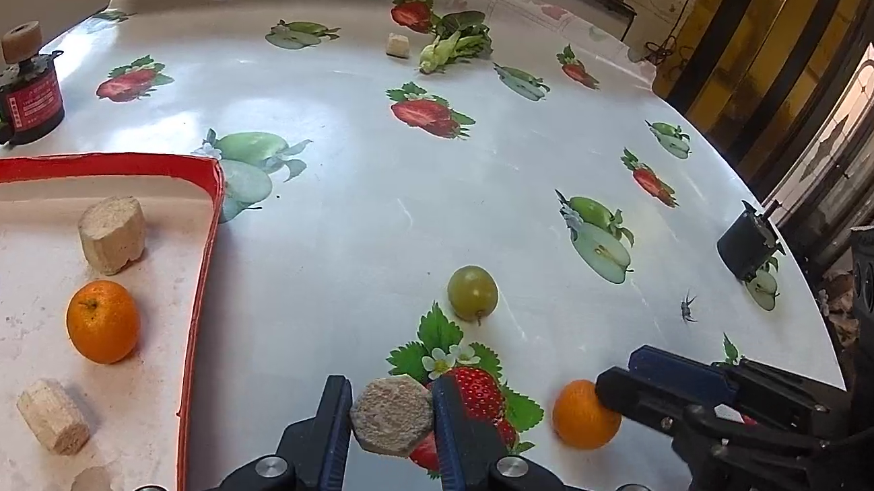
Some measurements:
Pulling the small tan cube seen at (109, 227) toward the side edge of the photo it's farthest from: left or right?
Right.
If a horizontal line sweeps up the photo from its bottom edge, which would it touch first, the grey-brown hexagonal chunk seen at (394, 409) or the small tan cube seen at (109, 227)?
The grey-brown hexagonal chunk.
If a person described the small tan cube seen at (109, 227) as being to the left of the grey-brown hexagonal chunk here, did they make an error?
No.
In a Cartesian frame with y pointing up over the image, would subtracting the y of the small tan cube seen at (109, 227) from the y of the grey-brown hexagonal chunk give a positive or negative number?
Negative.
